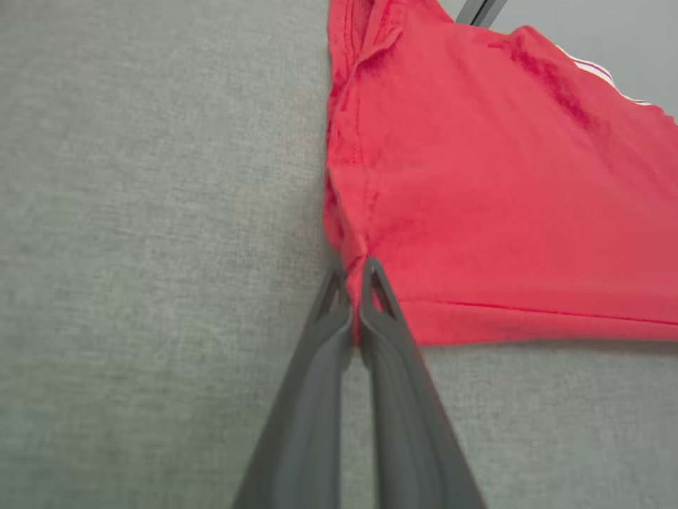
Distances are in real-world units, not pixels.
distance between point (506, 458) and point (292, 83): 198mm
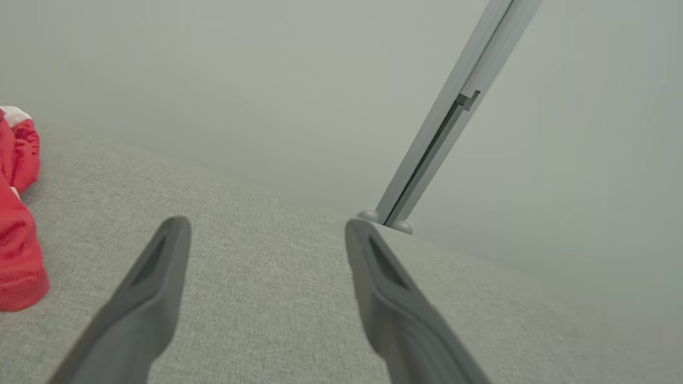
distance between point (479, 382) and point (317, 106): 652mm
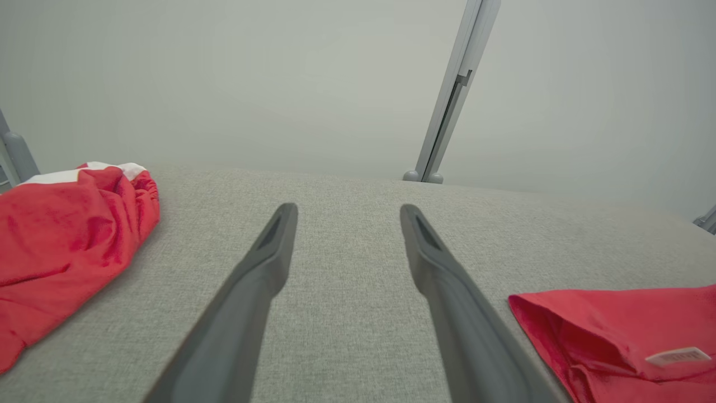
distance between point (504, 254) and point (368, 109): 447mm
